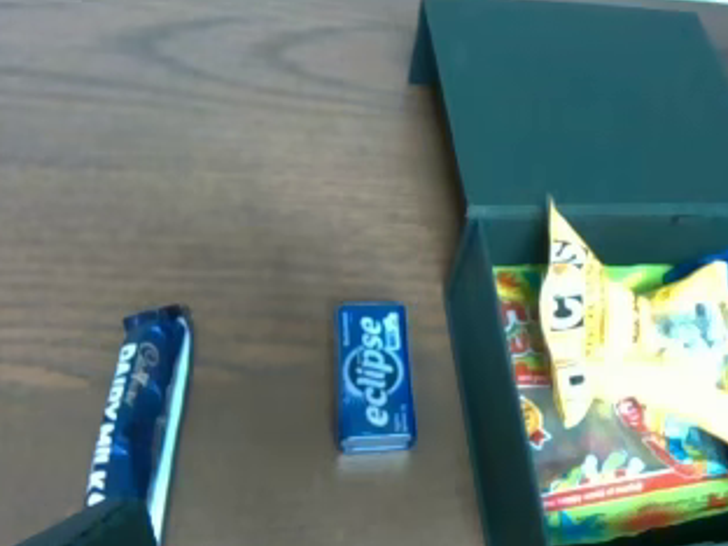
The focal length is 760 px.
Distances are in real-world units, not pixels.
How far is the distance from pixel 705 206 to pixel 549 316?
0.119m

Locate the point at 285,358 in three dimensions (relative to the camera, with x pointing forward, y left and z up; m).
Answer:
(0.427, 0.040, -0.046)

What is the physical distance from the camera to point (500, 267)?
0.428 metres

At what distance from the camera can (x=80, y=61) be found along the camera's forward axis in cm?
53.0

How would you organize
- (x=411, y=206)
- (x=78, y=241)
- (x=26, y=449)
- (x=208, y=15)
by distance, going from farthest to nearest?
(x=208, y=15)
(x=411, y=206)
(x=78, y=241)
(x=26, y=449)

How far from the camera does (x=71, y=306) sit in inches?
17.05

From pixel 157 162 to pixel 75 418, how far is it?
0.167 m

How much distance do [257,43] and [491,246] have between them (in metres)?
0.252

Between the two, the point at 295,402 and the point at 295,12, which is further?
the point at 295,12

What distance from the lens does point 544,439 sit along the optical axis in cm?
38.0

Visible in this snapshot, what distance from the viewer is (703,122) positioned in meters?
0.444

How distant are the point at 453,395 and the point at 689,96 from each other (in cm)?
24.1

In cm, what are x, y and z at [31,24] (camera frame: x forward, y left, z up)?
(54.4, 21.5, 16.4)

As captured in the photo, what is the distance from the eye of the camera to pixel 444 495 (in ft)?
1.286

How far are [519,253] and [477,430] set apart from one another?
0.101 m

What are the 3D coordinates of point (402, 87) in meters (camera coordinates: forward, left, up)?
(0.549, -0.029, 0.133)

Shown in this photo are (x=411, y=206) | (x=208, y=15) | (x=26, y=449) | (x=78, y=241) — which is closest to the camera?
(x=26, y=449)

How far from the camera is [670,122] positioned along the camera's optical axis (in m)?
0.441

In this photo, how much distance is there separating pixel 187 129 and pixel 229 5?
124 mm

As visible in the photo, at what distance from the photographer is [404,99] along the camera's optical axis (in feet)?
1.779

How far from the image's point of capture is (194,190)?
1.584 ft

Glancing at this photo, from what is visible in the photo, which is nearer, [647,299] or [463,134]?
[647,299]
